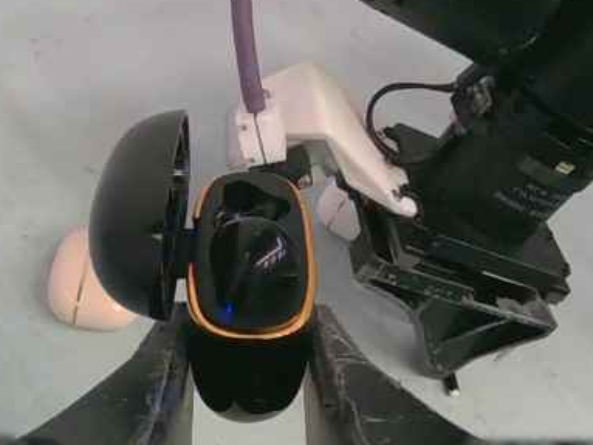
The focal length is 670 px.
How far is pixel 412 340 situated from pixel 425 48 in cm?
35.1

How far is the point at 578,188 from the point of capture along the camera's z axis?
26.4cm

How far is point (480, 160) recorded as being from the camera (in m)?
0.259

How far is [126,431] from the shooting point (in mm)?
78

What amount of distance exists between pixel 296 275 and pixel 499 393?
0.284 meters

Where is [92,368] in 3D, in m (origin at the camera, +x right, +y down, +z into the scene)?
(-0.093, 0.066, 0.296)

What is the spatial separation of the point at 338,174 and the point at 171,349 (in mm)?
166

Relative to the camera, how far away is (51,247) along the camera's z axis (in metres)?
0.337

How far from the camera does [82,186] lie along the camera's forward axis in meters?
0.373

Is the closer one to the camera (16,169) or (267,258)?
(267,258)

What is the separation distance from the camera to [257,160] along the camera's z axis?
0.244 metres

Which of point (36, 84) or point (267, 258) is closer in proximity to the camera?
point (267, 258)

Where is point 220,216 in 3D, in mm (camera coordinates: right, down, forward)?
(-14, -1, 122)

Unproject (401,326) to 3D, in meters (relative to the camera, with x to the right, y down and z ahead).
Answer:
(0.059, 0.059, 0.377)

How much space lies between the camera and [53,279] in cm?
30.3

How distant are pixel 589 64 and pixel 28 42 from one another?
36.5 cm

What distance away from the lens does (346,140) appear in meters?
0.253

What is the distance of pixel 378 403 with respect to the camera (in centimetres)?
9.1

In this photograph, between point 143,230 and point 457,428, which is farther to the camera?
point 143,230

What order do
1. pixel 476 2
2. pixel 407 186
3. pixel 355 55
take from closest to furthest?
1. pixel 476 2
2. pixel 407 186
3. pixel 355 55

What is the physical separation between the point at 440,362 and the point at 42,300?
20.0cm

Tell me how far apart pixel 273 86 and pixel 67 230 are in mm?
153

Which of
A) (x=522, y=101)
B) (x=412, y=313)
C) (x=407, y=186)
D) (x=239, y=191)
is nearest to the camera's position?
(x=239, y=191)
